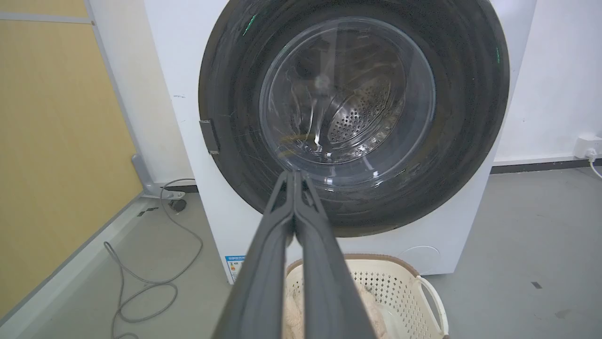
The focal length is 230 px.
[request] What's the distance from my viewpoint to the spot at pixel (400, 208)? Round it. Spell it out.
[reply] forty-five centimetres
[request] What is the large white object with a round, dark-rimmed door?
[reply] It is a front-loading washing machine.
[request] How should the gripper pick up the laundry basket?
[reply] It should grasp the basket firmly by its rim or side handle and lift it slowly, keeping it level.
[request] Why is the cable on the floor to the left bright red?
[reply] The cable on the floor to the left is not bright red; it is grey.
